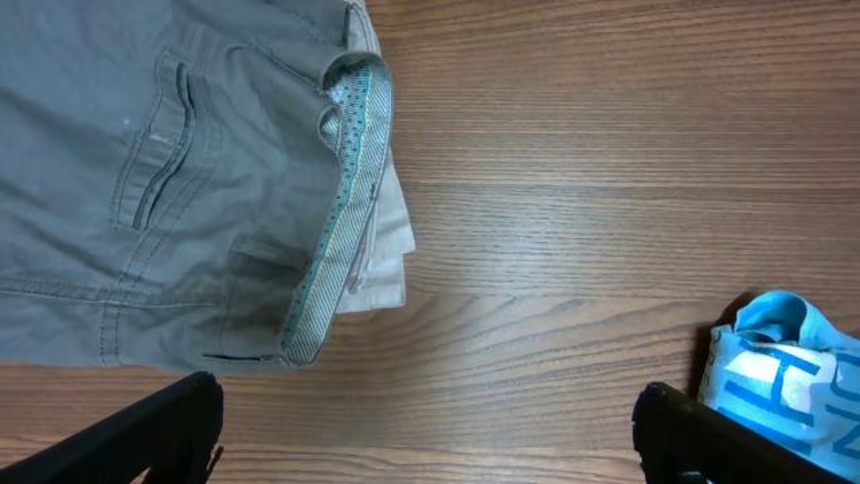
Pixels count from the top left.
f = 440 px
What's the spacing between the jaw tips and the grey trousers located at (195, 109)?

It's 26.4 centimetres.

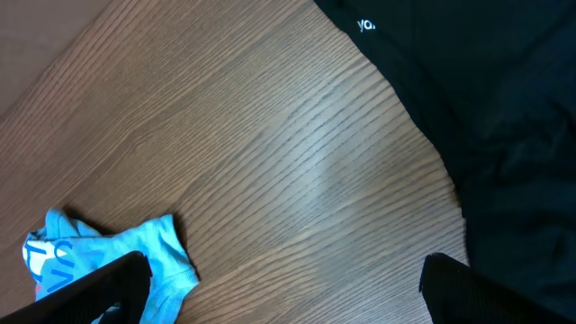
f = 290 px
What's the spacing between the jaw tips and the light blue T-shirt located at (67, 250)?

It's 41.7 centimetres.

